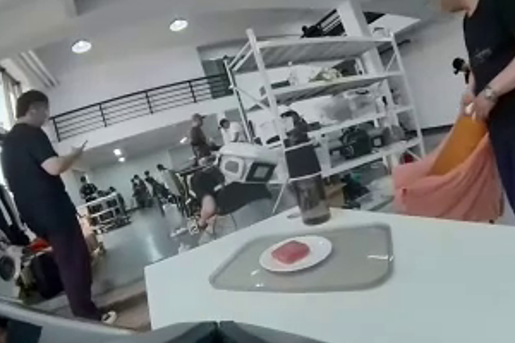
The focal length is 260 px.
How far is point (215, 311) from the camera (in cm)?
43.2
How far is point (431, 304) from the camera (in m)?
0.260
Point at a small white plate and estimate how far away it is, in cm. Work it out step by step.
Pixel: (320, 246)
Edges: (259, 262), (331, 244)
Apparent size = √((331 − 259)² + (262 − 244)²) = 74 px
True size ≈ 15.8 cm
Distance from the camera = focal length × true size ÷ apparent size = 260 × 15.8 ÷ 74 = 55.5 cm
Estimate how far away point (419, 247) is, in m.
0.387
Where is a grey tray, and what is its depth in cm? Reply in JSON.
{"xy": [357, 264], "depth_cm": 41.6}
